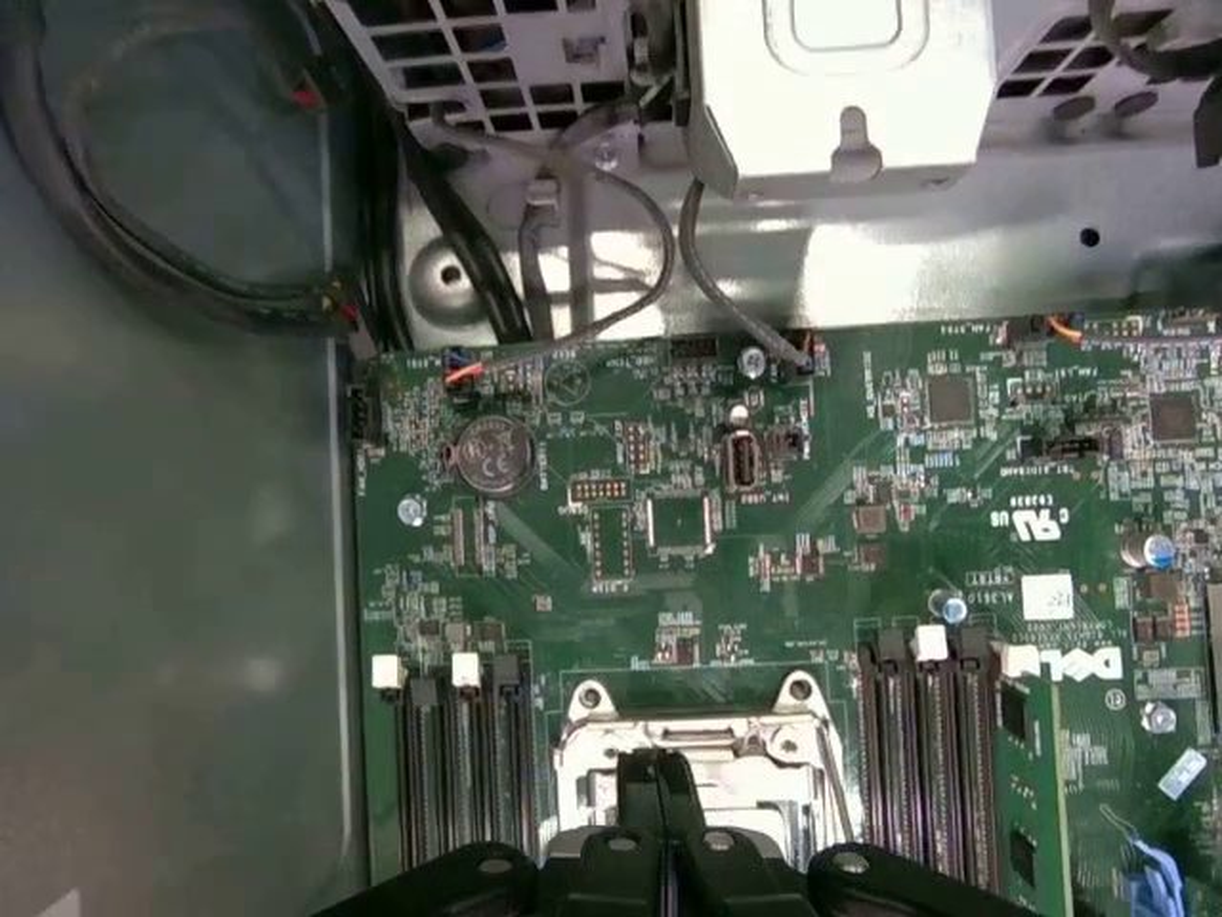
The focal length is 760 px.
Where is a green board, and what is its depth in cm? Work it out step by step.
Location: (969, 463)
Edges: (361, 618), (1207, 618)
Size in pixels = 1207 - 361 = 846 px
Physical size ≈ 22.6 cm
Distance from the camera = focal length × physical size / size in pixels = 760 × 22.6 / 846 = 20.3 cm
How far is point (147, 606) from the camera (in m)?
0.125
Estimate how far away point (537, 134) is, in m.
0.217
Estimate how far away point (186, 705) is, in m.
0.134
